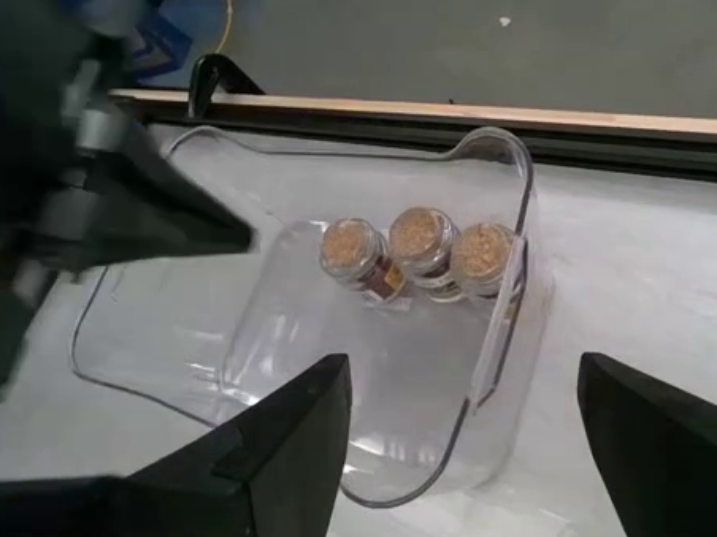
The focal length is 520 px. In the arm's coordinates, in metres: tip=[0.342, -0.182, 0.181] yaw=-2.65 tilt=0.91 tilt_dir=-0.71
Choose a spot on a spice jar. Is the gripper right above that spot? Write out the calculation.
Spice jar: pixel (424, 232)
Spot straight below the gripper: (600, 474)
Error right in the picture ≈ -0.066 m
Error up in the picture ≈ 0.123 m
Picture right, in the arm's axes = (cos(yaw), sin(yaw)) = (cos(-2.65), sin(-2.65)) = (-0.882, -0.472)
Picture up, in the arm's axes = (-sin(yaw), cos(yaw)) = (0.472, -0.882)
Move = error right × picture right + error up × picture up = -0.066 × (-0.882, -0.472) + 0.123 × (0.472, -0.882) = (0.116, -0.077) m
Goal = tip + move = (0.342, -0.182) + (0.116, -0.077) = (0.458, -0.259) m
Distance to move = √(0.116² + (-0.077)²) = 0.139 m
Lined up (within 0.02 m)? 0.139 ≥ 0.02, so no
